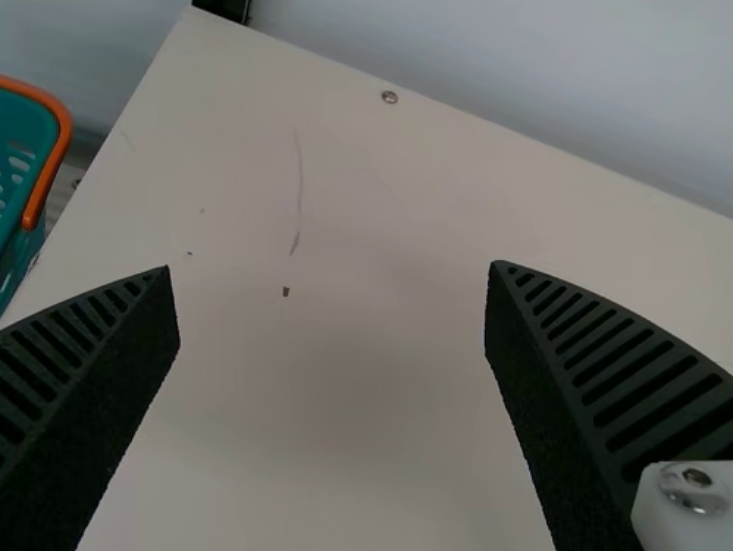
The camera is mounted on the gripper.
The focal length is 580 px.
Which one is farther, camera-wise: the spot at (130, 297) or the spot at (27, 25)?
spot at (27, 25)

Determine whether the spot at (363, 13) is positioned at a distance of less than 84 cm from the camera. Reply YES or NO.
YES

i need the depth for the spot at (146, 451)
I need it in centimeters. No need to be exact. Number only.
26

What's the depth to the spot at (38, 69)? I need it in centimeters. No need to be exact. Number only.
55

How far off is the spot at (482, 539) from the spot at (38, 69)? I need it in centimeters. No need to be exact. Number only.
56

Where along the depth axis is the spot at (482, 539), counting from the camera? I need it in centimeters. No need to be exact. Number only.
30

